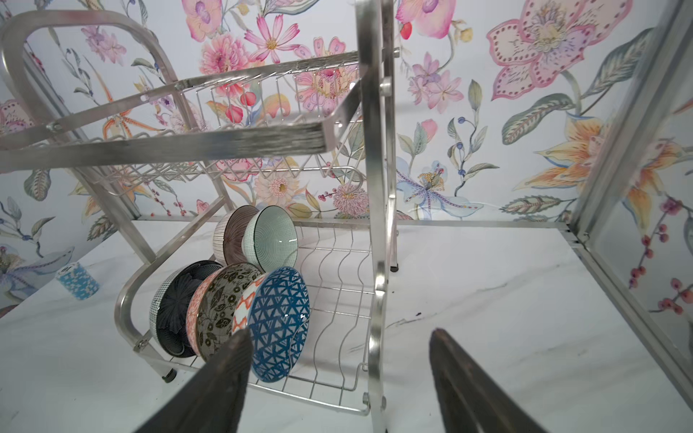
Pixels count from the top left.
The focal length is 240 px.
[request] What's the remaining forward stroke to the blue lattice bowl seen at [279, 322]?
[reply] Approximately 14.7 cm.
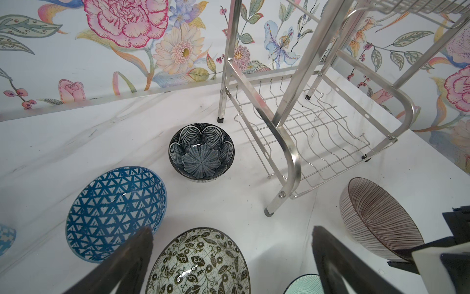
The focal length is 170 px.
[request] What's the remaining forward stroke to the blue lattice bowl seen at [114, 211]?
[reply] Approximately 12.5 cm.
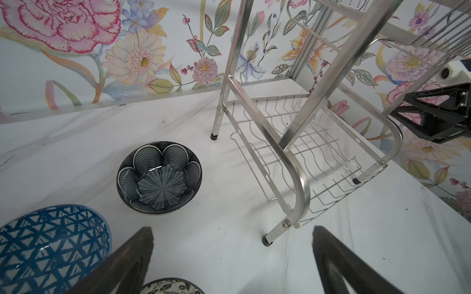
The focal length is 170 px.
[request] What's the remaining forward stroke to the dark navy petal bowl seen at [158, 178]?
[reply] Approximately 16.8 cm.
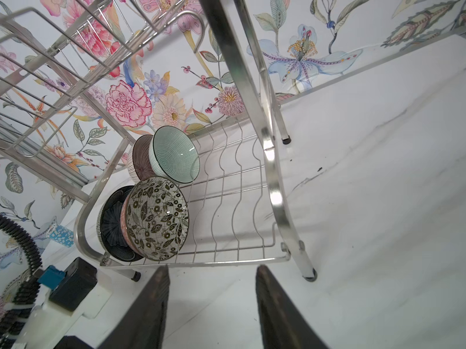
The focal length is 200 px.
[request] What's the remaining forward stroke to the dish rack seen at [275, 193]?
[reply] Approximately 8.0 cm.
